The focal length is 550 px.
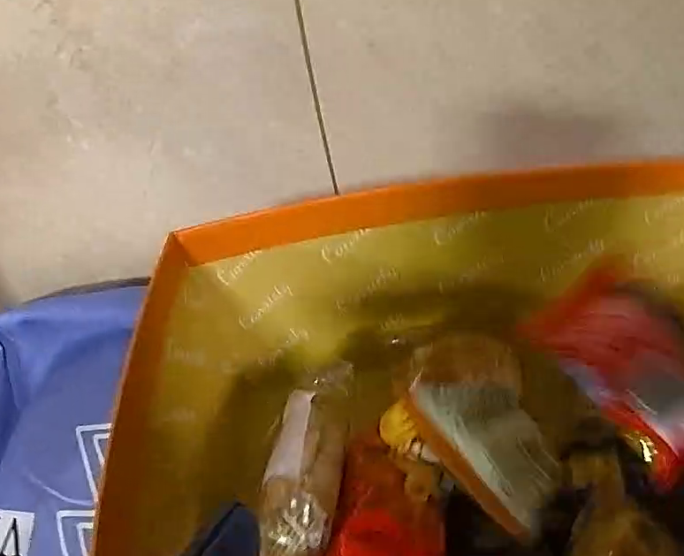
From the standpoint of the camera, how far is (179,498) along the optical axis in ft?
0.614

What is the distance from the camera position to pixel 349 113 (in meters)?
0.312

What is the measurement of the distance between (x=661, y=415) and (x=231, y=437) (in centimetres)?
18.8

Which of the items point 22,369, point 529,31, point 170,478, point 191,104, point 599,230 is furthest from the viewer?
point 22,369

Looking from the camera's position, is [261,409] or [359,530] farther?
[261,409]

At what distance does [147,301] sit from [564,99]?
0.257 meters

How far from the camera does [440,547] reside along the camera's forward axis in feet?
0.482

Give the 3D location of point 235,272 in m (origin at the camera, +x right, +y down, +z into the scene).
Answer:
(-0.050, -0.003, 0.253)

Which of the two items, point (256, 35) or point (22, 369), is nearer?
point (256, 35)

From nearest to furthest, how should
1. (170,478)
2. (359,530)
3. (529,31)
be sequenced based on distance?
(359,530) → (170,478) → (529,31)

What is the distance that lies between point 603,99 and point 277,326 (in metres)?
0.236

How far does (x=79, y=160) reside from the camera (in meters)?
0.320

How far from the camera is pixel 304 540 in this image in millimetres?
149

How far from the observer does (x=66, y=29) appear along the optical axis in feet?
0.863

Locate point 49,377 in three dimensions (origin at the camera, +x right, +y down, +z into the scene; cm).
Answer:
(-22.7, 6.4, 36.8)

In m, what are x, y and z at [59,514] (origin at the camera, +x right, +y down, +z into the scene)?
(-0.184, 0.132, 0.282)

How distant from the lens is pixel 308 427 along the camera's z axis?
0.184 meters

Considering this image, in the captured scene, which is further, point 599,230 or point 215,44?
point 215,44

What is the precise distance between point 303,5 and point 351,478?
0.766 feet

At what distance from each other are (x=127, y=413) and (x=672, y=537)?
0.202 metres

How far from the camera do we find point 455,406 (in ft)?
0.571

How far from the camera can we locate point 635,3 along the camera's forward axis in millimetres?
254

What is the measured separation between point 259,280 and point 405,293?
71mm
